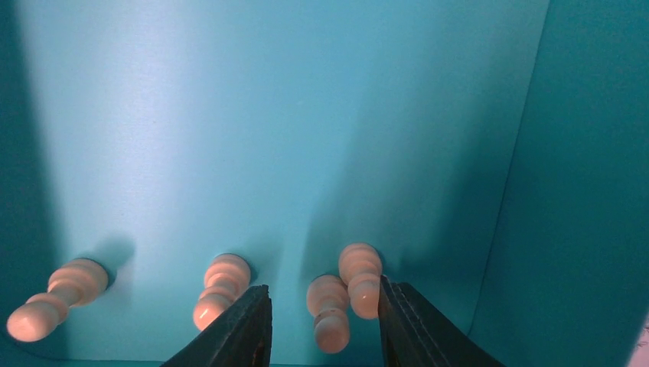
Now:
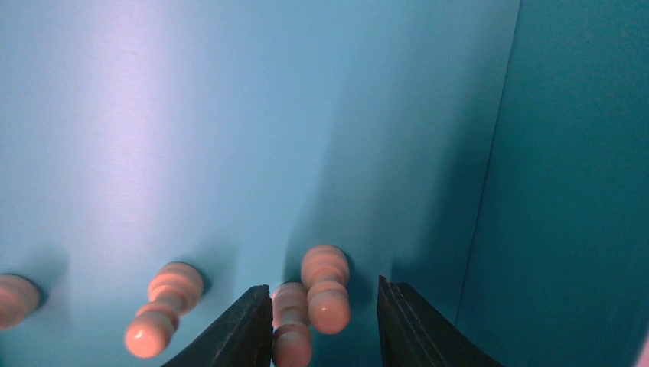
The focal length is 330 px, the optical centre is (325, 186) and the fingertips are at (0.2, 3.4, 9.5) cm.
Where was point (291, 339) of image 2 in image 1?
[331, 322]
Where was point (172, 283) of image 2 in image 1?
[226, 271]
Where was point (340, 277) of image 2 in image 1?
[373, 271]
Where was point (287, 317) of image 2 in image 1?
[326, 304]
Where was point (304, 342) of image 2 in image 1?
[342, 325]
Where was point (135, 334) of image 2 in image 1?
[202, 312]
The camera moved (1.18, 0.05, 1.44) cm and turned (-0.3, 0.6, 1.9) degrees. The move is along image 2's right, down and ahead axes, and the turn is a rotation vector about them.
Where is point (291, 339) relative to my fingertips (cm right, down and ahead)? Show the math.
Same point in image 1: (331, 322)
Lens distortion: small
Without the rotation = (331, 322) rotated by (0.3, -0.6, -1.9) degrees = (332, 320)
Shift in x = 332 - 291 = 41 px
Pixels from centre = 332 - 325 = 7 px
Depth = (focal length * move right - pixels from centre * move ahead) / shift = (330 * 1.18 - 7 * 1.44) / 41 = (389.4 - 10.08) / 41 = 379.32 / 41 = 9.3 cm
Right of the camera = (x - centre x) * depth / focal length = (291 - 325) * 9.3 / 330 = -1.0 cm
Down from the camera = (y - centre y) * depth / focal length = (339 - 186) * 9.3 / 330 = 4.3 cm
From the fingertips = (right, down, depth) - fingertips = (-1.0, 4.3, 9.3) - (0.2, 3.4, 9.5) = (-1.2, 0.9, -0.2) cm
Between the fingers? yes
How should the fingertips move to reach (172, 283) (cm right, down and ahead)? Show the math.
Same point in image 1: (226, 271)
Lens distortion: small
Without the rotation = (226, 271) rotated by (0.3, -0.6, -1.9) degrees = (225, 273)
Shift in x = 225 - 172 = 53 px
Pixels from centre = 225 - 325 = -100 px
Depth = (focal length * move right - pixels from centre * move ahead) / shift = (330 * 1.18 - (-100) * 1.44) / 53 = (389.4 - (-144)) / 53 = 533.4 / 53 = 10.1 cm
Right of the camera = (x - centre x) * depth / focal length = (172 - 325) * 10.1 / 330 = -4.7 cm
Down from the camera = (y - centre y) * depth / focal length = (283 - 186) * 10.1 / 330 = 3.0 cm
From the fingertips = (right, down, depth) - fingertips = (-4.7, 3.0, 10.1) - (0.2, 3.4, 9.5) = (-4.9, -0.4, 0.6) cm
Between the fingers? maybe
